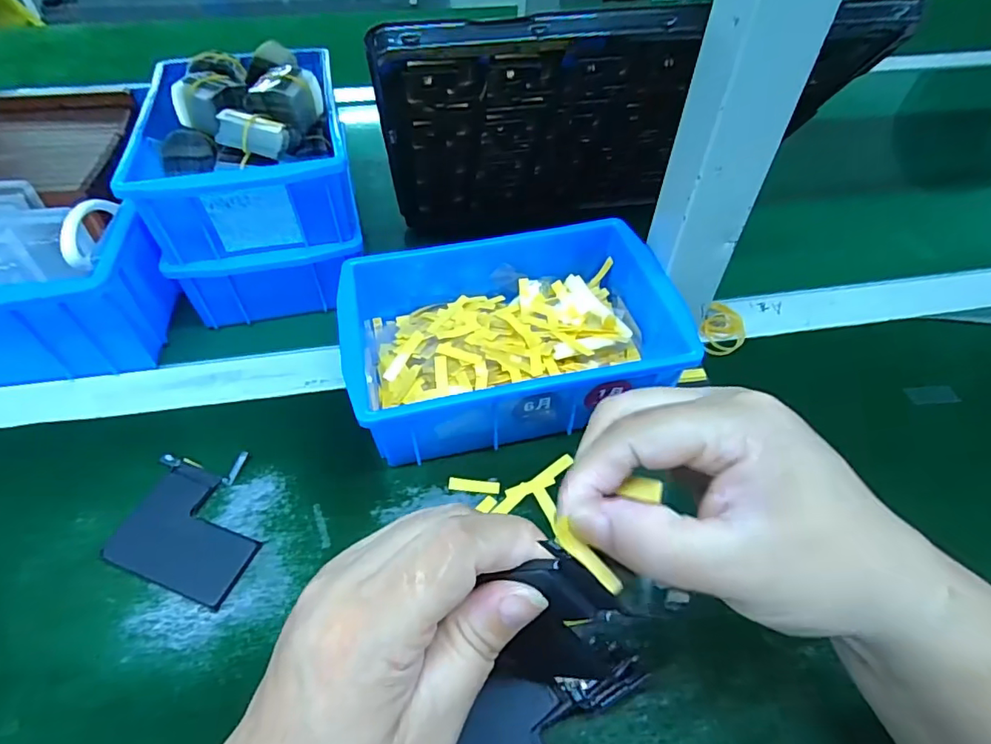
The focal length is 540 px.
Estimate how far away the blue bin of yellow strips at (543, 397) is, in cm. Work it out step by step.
Edge pixels: (342, 372), (686, 304)
Actual size ≈ 23.2 cm
Apparent size = √((686 − 342)² + (372 − 304)²) = 351 px
Depth = focal length × actual size / apparent size = 540 × 23.2 / 351 = 35.7 cm
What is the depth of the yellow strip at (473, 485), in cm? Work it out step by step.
Edge pixels: (447, 483), (500, 488)
Actual size ≈ 3.1 cm
Apparent size = √((500 − 447)² + (488 − 483)²) = 53 px
Depth = focal length × actual size / apparent size = 540 × 3.1 / 53 = 31.6 cm
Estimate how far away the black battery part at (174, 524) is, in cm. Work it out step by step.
Edge pixels: (246, 452), (159, 586)
Actual size ≈ 9.0 cm
Apparent size = √((246 − 159)² + (586 − 452)²) = 160 px
Depth = focal length × actual size / apparent size = 540 × 9.0 / 160 = 30.4 cm
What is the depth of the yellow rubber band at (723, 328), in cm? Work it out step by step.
Edge pixels: (720, 301), (720, 356)
Actual size ≈ 4.1 cm
Apparent size = 356 − 301 = 55 px
Depth = focal length × actual size / apparent size = 540 × 4.1 / 55 = 40.3 cm
